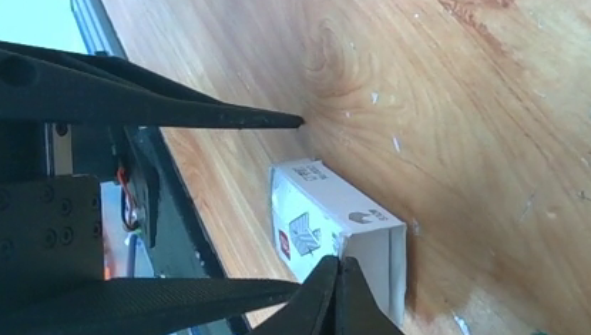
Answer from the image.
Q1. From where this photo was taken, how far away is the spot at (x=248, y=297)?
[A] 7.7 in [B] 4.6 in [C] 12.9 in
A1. [A] 7.7 in

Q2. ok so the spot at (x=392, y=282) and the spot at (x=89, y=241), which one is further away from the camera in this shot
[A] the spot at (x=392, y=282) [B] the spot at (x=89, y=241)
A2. [B] the spot at (x=89, y=241)

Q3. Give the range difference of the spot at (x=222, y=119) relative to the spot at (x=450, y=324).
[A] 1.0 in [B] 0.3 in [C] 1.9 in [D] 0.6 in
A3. [C] 1.9 in

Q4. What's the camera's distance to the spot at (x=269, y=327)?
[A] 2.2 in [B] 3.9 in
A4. [B] 3.9 in

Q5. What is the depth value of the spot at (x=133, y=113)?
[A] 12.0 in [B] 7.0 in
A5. [B] 7.0 in

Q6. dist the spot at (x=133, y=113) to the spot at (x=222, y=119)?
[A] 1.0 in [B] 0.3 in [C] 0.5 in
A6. [A] 1.0 in

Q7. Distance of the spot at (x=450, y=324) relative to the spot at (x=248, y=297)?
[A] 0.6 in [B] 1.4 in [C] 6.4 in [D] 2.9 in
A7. [D] 2.9 in

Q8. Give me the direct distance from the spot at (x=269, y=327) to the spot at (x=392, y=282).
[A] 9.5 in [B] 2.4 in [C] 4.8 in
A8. [B] 2.4 in

